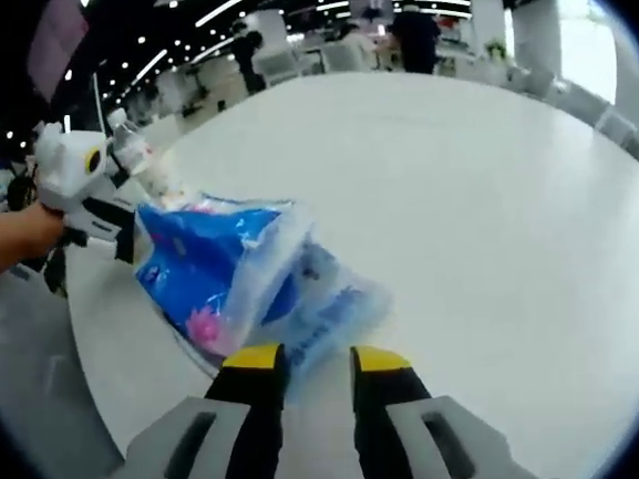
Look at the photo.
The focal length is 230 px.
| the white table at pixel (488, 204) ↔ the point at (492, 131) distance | 229 mm |
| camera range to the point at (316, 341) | 130 mm |
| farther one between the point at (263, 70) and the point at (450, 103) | The point at (263, 70) |
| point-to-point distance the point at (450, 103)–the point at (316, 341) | 544 mm |
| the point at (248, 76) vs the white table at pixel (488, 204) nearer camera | The white table at pixel (488, 204) |
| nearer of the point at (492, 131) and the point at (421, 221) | The point at (421, 221) |
